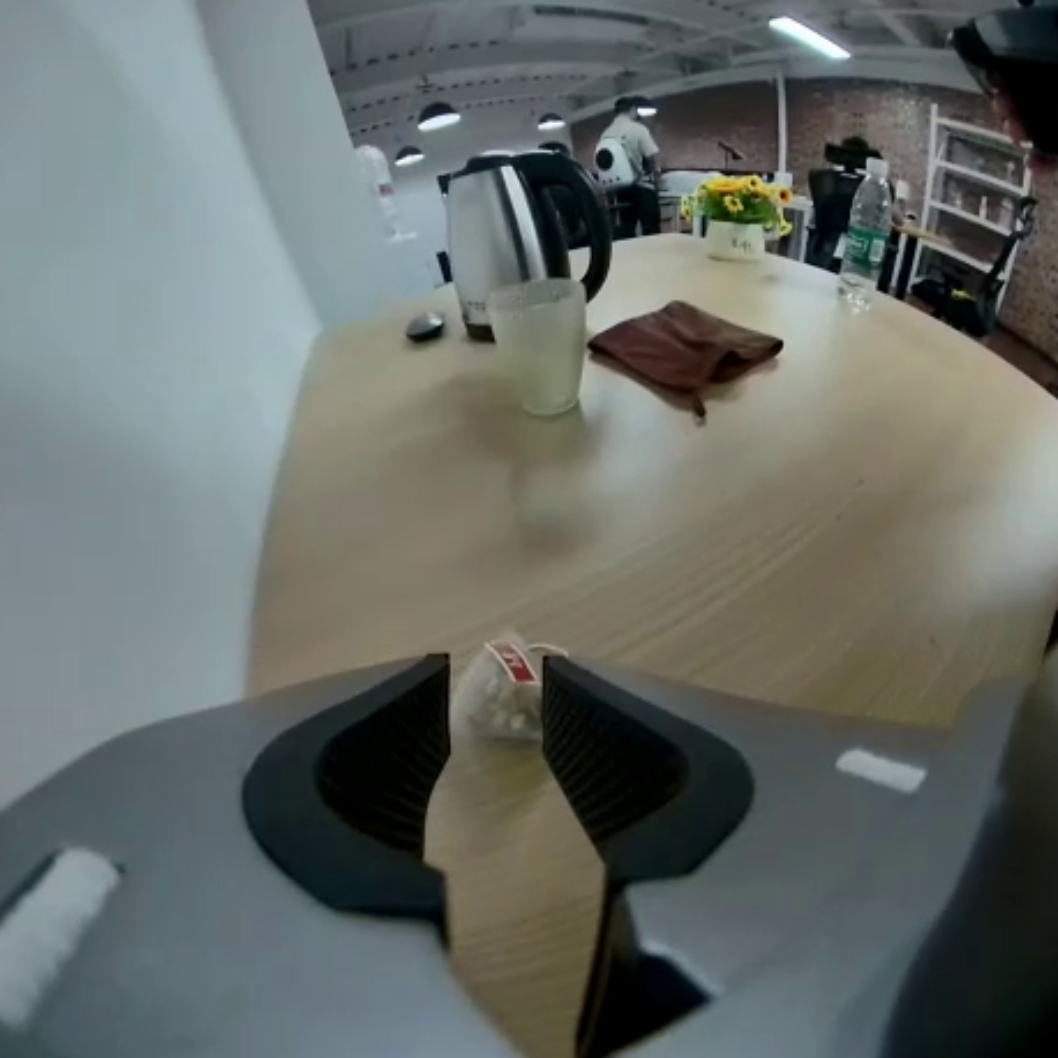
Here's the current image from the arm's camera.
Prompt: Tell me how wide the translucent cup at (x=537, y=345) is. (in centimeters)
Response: 6.8

